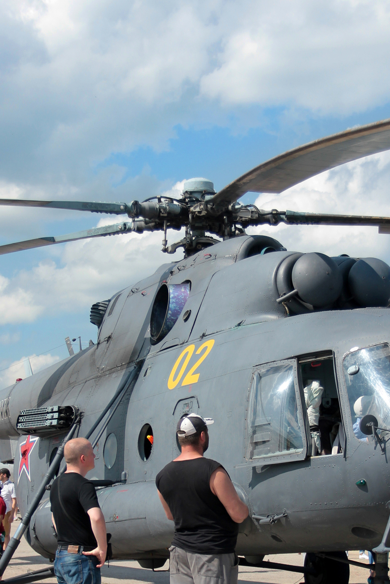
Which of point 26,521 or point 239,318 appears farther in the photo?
point 26,521

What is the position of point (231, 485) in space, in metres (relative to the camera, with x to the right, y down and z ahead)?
(0.24, 1.24, 5.65)

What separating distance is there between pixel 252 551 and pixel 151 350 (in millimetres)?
2746

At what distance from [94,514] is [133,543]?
2.53 metres

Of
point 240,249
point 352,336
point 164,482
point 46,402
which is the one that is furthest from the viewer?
point 46,402

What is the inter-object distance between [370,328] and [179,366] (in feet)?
7.69

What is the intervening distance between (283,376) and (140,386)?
8.28 feet

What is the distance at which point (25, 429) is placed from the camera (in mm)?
10881

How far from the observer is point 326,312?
760 cm

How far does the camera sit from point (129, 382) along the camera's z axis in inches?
383

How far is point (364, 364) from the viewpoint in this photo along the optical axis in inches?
272

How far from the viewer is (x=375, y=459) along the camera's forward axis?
644 centimetres

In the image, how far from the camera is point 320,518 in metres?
6.72

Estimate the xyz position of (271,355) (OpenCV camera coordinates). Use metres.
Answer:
(0.64, 0.54, 7.53)

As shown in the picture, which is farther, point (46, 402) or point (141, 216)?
point (46, 402)

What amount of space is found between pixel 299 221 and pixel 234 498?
182 inches

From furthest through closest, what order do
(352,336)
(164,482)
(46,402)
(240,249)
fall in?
(46,402) → (240,249) → (352,336) → (164,482)

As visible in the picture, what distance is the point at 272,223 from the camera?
9851 mm

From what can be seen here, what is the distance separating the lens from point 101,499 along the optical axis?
351 inches

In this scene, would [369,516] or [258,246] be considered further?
[258,246]

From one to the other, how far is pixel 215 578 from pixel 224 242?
434 centimetres

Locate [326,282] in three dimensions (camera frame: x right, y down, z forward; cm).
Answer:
(117, -8, 800)

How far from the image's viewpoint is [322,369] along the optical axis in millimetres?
7244
